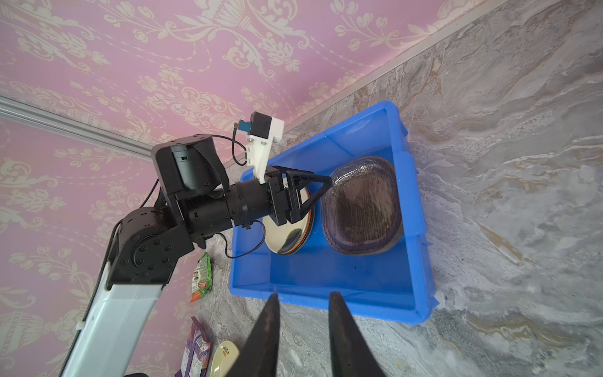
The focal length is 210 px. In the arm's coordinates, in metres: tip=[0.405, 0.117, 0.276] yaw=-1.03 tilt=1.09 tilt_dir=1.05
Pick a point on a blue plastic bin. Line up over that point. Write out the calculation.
Blue plastic bin: pixel (384, 284)
Where the gripper would land: (300, 304)
Gap right in the image ≈ -0.073 m (as if seen from straight overhead; perspective puts the point's pixel right of the landing spot)
Gap up in the image ≈ 0.007 m
Image right, in the arm's axes = (cos(yaw), sin(yaw)) = (cos(-1.03), sin(-1.03)) = (0.515, -0.857)
Image up, in the arm's axes = (-sin(yaw), cos(yaw)) = (0.857, 0.515)
Move = gap right × image right + gap up × image up = -0.073 × (0.515, -0.857) + 0.007 × (0.857, 0.515) = (-0.032, 0.066) m
New position = tip + move = (0.405, 0.117) + (-0.032, 0.066) = (0.373, 0.183) m
Length of the move = √((-0.032)² + 0.066²) = 0.073 m
Lined up before the move (within 0.02 m)? 0.073 ≥ 0.02, so no
